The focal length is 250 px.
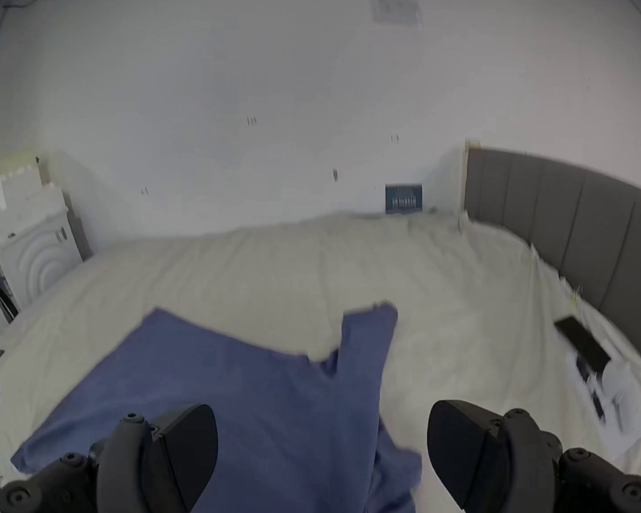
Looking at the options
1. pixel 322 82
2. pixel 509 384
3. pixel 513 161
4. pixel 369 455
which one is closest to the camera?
pixel 369 455

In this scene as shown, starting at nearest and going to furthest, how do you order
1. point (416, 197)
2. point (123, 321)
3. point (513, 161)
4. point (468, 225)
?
point (123, 321) → point (513, 161) → point (468, 225) → point (416, 197)

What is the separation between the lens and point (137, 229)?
1203 millimetres

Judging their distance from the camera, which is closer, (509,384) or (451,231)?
(509,384)

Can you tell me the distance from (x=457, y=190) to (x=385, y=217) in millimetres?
449

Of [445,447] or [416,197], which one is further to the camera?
[416,197]

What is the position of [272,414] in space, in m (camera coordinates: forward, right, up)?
(0.283, -0.065, -0.203)

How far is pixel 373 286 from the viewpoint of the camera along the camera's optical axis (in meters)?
0.55

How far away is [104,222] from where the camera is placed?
3.879 feet

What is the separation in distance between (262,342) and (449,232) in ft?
2.26

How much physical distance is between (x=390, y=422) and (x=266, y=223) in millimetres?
1056

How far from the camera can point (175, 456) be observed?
5.7 centimetres

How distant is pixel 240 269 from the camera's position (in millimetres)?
698

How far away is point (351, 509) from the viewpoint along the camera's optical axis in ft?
0.53

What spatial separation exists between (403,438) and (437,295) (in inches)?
12.31

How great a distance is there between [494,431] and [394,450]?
0.793ft

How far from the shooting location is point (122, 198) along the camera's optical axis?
1131mm

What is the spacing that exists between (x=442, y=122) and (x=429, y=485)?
1260 millimetres

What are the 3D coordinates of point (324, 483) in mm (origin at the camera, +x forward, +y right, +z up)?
(194, 3, -237)

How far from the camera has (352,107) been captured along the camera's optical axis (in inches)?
38.76

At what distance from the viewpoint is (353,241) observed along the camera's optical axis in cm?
79.2

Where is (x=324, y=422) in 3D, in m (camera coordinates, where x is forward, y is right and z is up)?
(0.263, 0.005, -0.200)

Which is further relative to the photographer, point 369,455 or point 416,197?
point 416,197
